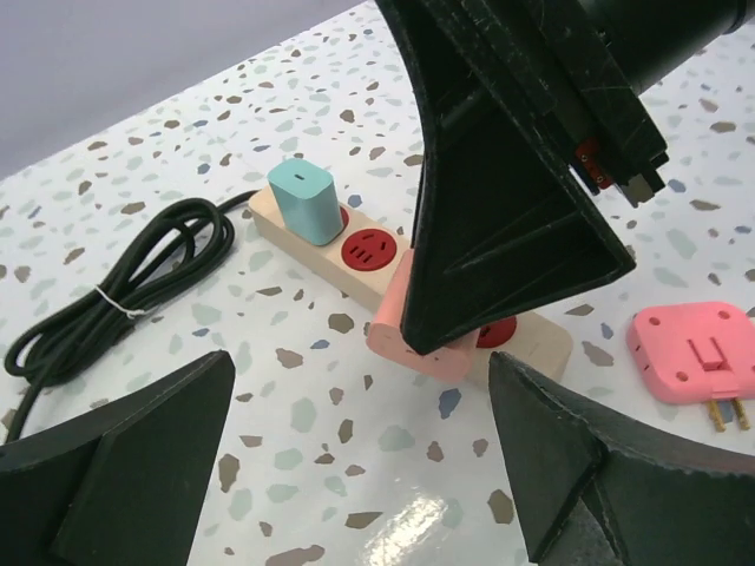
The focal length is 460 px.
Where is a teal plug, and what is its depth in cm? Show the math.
Location: (302, 185)
Opposite edges: (292, 159), (325, 244)
Size in the image = sqrt((325 - 292)**2 + (244 - 159)**2) = 91 px
True size ~ 5.8 cm
Distance from the camera = focal length * true size / size in the image = 460 * 5.8 / 91 = 29.3 cm
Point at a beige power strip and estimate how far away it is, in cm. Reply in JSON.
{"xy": [538, 342], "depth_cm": 25.2}
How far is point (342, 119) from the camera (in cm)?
45.7
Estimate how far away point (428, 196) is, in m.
0.133
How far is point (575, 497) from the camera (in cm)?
8.5
